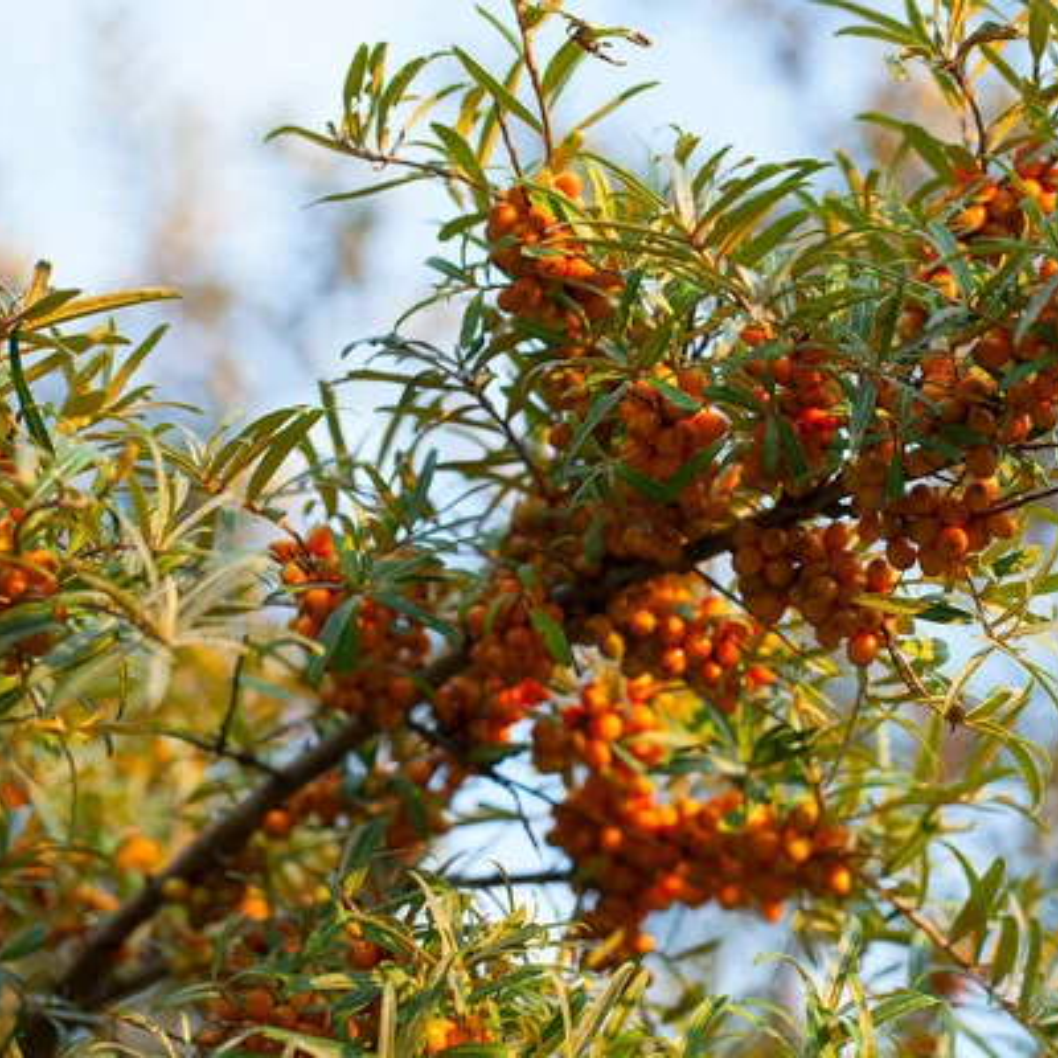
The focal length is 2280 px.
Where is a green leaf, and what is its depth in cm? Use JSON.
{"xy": [101, 305], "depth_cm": 49.8}
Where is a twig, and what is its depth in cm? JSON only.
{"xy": [511, 879], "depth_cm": 58.1}
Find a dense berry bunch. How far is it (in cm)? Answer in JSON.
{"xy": [691, 855], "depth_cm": 58.6}
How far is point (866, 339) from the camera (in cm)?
47.8
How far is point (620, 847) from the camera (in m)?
0.58
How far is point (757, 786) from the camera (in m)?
0.58
